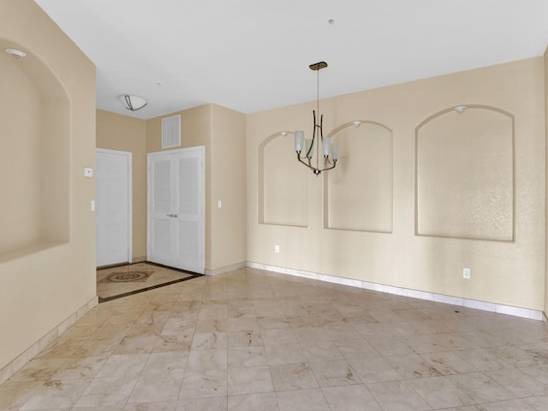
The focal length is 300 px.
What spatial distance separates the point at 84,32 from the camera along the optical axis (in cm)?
273

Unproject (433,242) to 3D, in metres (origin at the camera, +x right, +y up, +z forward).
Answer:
(1.93, -0.45, 3.59)

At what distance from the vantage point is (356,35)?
274 centimetres

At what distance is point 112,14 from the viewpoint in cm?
245

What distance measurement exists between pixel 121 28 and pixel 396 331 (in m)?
3.74

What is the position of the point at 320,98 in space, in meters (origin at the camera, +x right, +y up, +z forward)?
(0.69, 1.60, 4.42)

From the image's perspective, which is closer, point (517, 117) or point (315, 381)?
point (315, 381)

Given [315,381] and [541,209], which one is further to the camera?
[541,209]

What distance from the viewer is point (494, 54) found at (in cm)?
302

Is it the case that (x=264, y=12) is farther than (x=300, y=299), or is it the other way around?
(x=300, y=299)

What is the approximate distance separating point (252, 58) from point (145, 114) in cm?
292

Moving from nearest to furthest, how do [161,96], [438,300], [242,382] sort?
[242,382], [438,300], [161,96]

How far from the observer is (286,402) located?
5.99ft

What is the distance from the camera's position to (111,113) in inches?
203

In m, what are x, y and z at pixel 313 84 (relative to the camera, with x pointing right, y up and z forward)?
(0.53, 1.60, 3.93)

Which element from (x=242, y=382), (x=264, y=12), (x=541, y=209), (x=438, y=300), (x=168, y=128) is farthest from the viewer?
(x=168, y=128)

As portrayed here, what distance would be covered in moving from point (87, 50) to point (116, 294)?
111 inches

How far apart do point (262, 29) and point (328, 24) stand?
584 millimetres

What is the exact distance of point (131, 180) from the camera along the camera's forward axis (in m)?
5.46

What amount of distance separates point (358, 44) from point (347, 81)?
920 millimetres

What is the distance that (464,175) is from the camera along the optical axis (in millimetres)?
3453

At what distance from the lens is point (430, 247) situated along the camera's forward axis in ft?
11.8

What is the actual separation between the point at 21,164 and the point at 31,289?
42.0 inches
